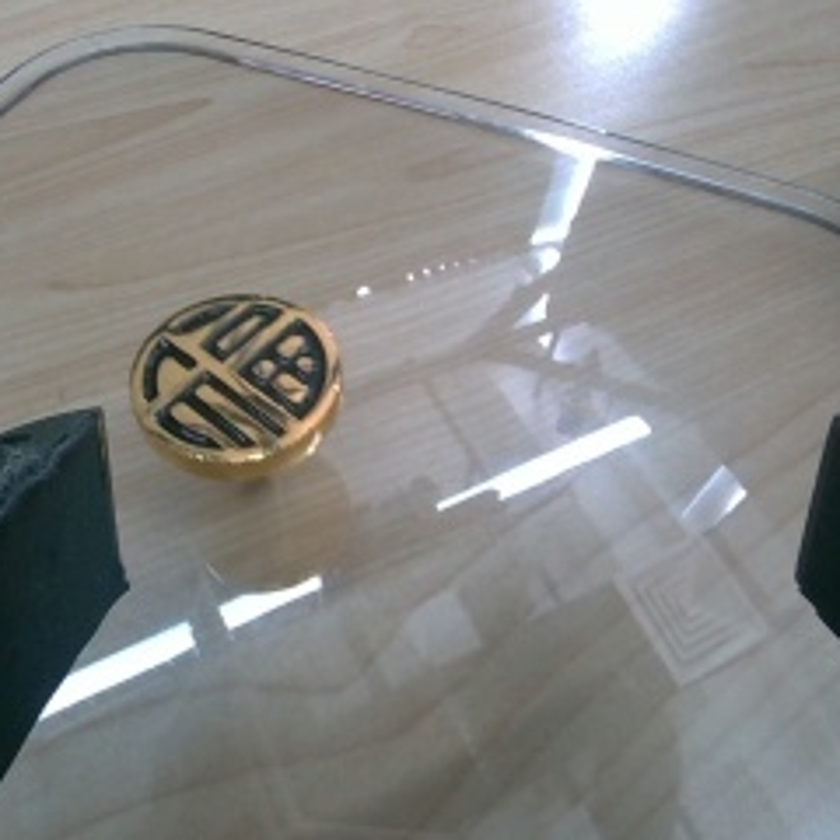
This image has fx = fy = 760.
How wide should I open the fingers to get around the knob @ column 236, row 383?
about 33 millimeters
